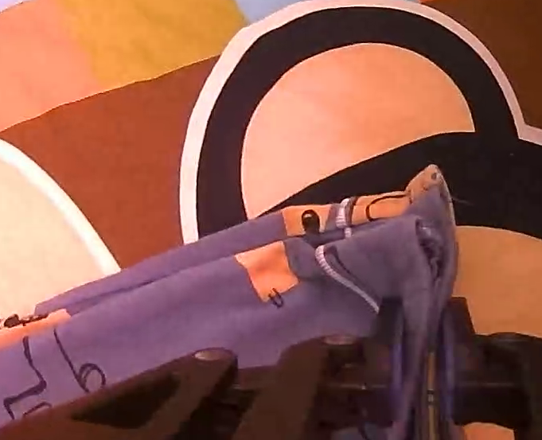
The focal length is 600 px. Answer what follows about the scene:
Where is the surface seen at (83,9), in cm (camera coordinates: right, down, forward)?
(-8.0, -8.2, 22.3)

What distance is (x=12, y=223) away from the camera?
20.5 cm

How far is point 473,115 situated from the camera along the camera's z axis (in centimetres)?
19.4

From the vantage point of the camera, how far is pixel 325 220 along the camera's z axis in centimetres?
17.9

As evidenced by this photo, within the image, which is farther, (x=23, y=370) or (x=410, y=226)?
(x=23, y=370)

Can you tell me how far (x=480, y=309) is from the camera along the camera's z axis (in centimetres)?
18.0

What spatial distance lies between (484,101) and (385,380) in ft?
0.43

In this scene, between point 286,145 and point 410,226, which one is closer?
point 410,226

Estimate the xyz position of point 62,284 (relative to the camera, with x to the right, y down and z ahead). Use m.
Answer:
(-0.073, 0.023, 0.197)

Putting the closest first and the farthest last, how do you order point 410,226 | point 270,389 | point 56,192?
point 270,389 → point 410,226 → point 56,192

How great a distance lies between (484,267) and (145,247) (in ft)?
0.37

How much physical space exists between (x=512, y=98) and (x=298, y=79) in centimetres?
7.6

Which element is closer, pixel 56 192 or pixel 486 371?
pixel 486 371

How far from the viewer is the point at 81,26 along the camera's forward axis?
0.22 metres

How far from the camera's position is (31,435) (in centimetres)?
7.5

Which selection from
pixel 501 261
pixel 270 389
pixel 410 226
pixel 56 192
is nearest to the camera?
pixel 270 389

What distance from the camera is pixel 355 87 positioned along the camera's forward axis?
201 millimetres

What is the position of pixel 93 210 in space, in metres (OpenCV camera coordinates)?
(-0.063, -0.002, 0.203)

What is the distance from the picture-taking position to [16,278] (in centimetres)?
20.0

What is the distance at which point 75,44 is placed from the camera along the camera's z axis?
21.9cm

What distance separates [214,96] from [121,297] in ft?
0.25

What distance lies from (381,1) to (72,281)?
149 mm

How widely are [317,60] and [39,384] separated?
14.9 cm
